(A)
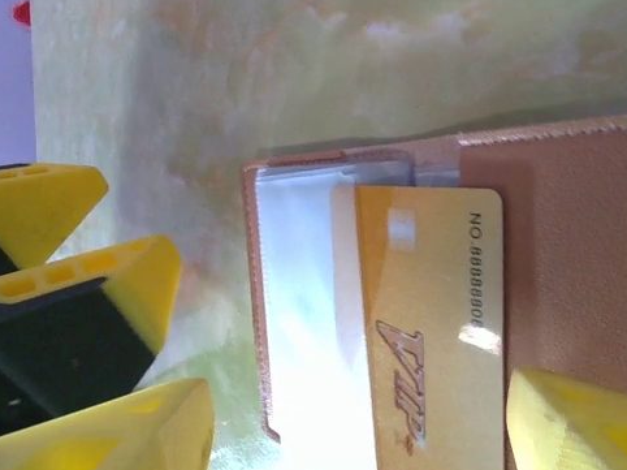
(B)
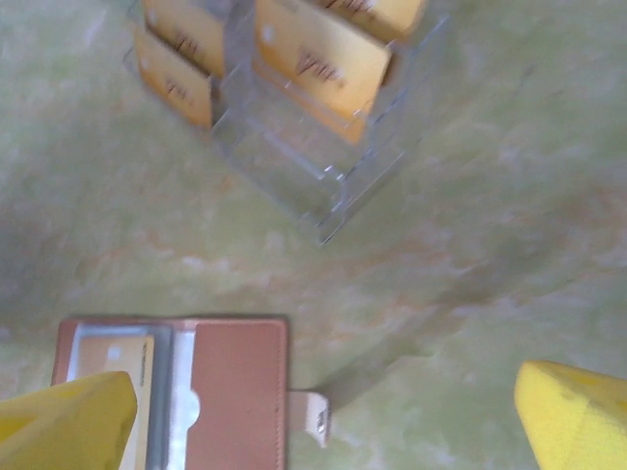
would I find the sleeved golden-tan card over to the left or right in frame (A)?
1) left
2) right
2
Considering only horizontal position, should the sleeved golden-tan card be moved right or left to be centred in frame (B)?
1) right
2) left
1
